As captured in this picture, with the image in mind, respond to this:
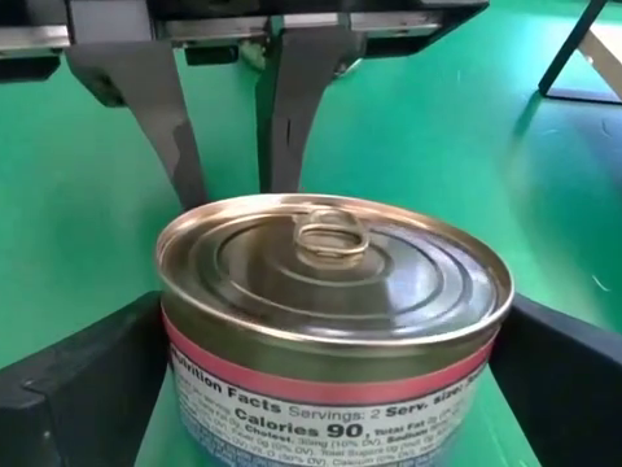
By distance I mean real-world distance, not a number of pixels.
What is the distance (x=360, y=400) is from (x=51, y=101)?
18.5cm

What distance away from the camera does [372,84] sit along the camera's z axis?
21.9 centimetres

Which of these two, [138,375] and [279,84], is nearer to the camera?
[138,375]

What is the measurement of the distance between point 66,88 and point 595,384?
0.705 feet

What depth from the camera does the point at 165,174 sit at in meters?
0.16

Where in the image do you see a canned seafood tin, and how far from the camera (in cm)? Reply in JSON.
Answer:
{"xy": [334, 299], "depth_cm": 8.1}

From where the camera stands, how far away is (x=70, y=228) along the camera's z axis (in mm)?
142

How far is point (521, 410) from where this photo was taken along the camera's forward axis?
0.293ft

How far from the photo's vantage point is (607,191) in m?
0.20

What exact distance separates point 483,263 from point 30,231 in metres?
0.14

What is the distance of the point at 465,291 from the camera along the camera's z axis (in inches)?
3.43

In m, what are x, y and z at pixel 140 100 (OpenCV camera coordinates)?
(-0.048, -0.037, 0.115)

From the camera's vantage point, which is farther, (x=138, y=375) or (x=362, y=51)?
(x=362, y=51)

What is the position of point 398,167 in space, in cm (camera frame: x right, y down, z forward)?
(3.7, -2.8, 18.4)

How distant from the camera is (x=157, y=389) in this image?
0.300 feet

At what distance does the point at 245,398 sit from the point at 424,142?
15.6 cm

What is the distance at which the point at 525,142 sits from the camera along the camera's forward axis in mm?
208

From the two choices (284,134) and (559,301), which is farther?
(559,301)
